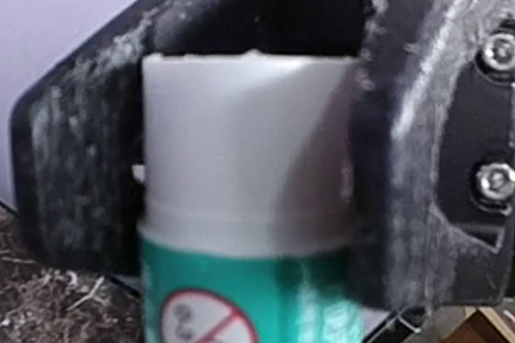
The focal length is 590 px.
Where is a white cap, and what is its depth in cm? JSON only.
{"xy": [246, 130], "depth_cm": 4.5}
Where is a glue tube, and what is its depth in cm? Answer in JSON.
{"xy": [254, 330], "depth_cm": 5.0}
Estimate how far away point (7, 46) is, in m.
0.632
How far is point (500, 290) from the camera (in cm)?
9.5
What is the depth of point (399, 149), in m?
0.038
